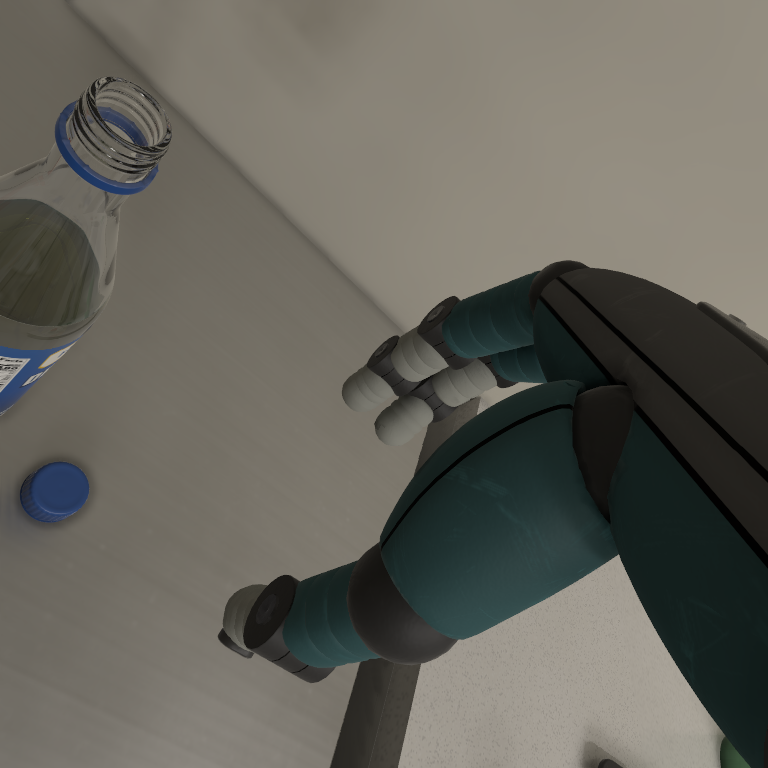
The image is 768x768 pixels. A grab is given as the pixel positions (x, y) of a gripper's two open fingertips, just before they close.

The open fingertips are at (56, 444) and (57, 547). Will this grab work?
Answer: Yes

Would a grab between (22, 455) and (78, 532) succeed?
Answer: Yes

